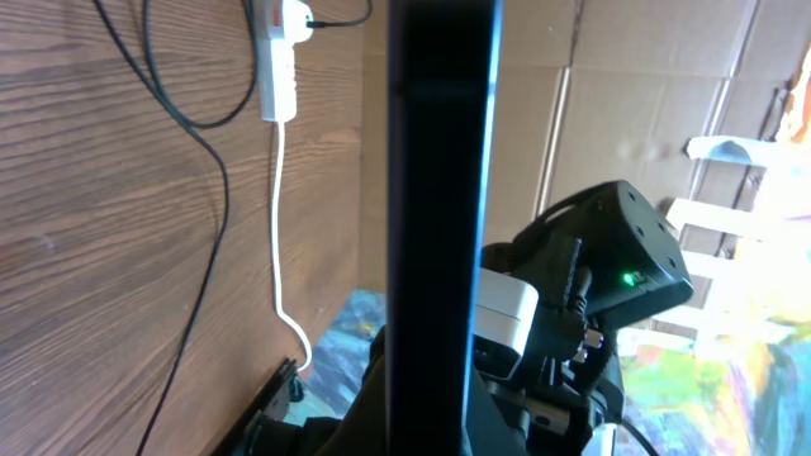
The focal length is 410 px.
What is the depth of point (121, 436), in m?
0.384
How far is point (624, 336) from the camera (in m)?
1.019
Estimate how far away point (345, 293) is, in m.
1.011
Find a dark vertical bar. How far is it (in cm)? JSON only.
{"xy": [444, 32], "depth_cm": 4.3}
